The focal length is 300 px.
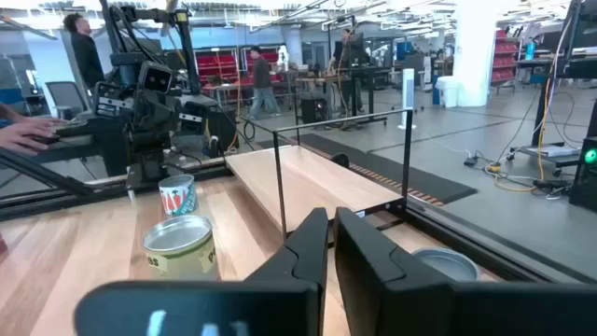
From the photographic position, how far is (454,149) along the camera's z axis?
3784 mm

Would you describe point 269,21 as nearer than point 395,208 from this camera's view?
No

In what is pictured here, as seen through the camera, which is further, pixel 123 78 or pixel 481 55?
pixel 481 55

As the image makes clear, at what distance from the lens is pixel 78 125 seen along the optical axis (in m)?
1.067

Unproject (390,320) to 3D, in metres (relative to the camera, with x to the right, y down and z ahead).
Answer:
(0.017, 0.029, 0.059)

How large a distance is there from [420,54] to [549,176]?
3.155 m

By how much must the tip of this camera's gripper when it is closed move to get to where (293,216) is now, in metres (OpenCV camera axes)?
(-0.024, 0.047, 0.322)

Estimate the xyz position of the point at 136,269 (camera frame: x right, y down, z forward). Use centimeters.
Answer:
(-22.5, 13.4, 40.8)

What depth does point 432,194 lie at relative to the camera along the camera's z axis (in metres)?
2.629

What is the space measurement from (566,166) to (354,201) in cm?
341.1

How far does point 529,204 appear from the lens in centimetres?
231.5

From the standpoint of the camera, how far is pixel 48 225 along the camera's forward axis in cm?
55.1

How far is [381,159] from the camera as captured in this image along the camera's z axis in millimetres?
3680

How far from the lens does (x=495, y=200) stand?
95.60 inches

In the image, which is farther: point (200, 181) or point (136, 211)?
point (200, 181)

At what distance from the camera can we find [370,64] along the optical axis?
16.094 feet

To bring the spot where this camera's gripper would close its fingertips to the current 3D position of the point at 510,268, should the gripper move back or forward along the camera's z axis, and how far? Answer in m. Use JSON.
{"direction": "forward", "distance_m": 0.230}

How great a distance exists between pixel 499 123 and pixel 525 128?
446mm

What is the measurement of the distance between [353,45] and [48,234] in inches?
195.79

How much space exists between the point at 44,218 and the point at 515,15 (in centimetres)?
617.6

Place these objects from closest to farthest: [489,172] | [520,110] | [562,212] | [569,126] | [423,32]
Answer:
[562,212] → [489,172] → [569,126] → [520,110] → [423,32]

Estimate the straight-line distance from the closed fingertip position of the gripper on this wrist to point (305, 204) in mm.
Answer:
354

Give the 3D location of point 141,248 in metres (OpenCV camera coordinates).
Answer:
(-0.244, 0.119, 0.455)

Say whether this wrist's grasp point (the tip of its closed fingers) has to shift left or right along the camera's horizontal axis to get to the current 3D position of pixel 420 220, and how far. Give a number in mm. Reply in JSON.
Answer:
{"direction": "right", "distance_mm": 166}

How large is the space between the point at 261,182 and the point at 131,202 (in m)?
0.291

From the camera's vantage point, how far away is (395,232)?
1.486 ft

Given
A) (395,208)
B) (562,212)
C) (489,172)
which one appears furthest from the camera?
(489,172)
